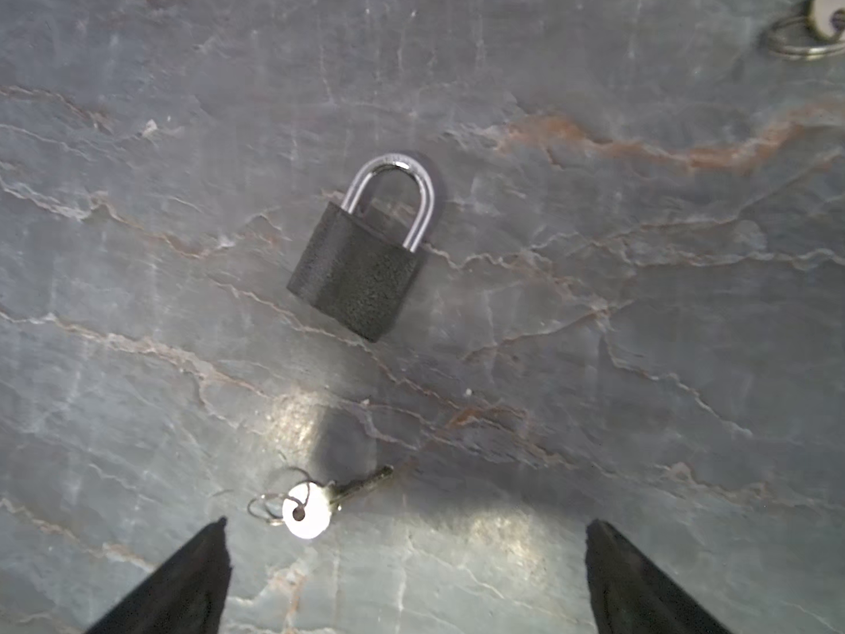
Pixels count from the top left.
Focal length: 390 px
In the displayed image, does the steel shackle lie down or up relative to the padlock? up
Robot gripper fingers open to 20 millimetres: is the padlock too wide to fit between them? yes
